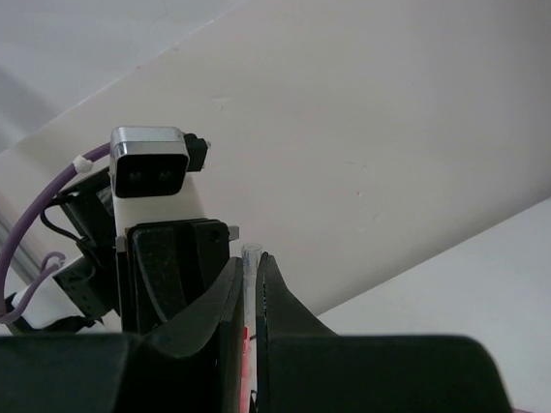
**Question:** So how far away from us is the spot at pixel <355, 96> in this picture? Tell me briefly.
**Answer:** From the viewpoint of this photo, the spot at pixel <355, 96> is 26 inches away.

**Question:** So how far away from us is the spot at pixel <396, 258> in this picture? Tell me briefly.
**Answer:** From the viewpoint of this photo, the spot at pixel <396, 258> is 30 inches away.

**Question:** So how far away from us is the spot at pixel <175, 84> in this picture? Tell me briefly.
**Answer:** From the viewpoint of this photo, the spot at pixel <175, 84> is 25 inches away.

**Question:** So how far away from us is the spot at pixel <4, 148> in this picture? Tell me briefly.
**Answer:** From the viewpoint of this photo, the spot at pixel <4, 148> is 27 inches away.

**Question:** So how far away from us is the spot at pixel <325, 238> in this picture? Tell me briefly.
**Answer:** From the viewpoint of this photo, the spot at pixel <325, 238> is 29 inches away.

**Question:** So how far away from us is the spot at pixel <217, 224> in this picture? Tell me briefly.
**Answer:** From the viewpoint of this photo, the spot at pixel <217, 224> is 10 inches away.

